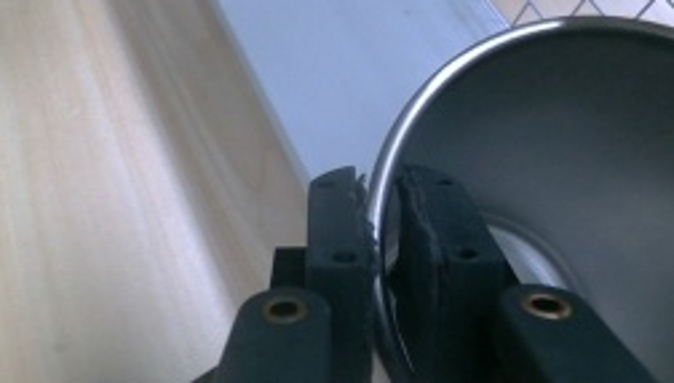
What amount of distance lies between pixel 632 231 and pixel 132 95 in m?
0.20

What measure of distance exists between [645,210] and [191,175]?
167 millimetres

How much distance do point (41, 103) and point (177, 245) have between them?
0.288 ft

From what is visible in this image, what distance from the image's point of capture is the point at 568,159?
0.17m

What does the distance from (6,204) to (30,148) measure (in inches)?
1.04

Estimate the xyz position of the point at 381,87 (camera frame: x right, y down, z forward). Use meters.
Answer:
(0.021, -0.049, 0.273)

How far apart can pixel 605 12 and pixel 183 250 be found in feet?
1.00

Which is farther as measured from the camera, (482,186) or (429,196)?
(482,186)

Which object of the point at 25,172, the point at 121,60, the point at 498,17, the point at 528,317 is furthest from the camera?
the point at 498,17

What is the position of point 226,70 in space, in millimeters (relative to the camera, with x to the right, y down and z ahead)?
(-53, -57, 275)

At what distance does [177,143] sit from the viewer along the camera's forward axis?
24.8 centimetres

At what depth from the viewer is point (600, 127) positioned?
0.531ft

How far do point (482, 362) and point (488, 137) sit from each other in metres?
0.09

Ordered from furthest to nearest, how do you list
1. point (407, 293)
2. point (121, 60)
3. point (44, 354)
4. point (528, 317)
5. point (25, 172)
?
point (121, 60) → point (25, 172) → point (44, 354) → point (407, 293) → point (528, 317)

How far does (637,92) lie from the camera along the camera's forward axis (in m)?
0.15

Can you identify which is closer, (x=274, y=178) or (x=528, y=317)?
(x=528, y=317)

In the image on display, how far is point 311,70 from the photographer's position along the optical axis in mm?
267

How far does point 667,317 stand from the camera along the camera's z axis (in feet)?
0.54

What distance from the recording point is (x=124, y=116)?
0.25 metres

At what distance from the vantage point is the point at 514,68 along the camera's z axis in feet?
0.48

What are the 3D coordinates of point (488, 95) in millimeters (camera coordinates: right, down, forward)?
(40, -25, 153)

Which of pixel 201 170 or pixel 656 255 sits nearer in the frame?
pixel 656 255

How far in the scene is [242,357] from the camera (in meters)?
0.06
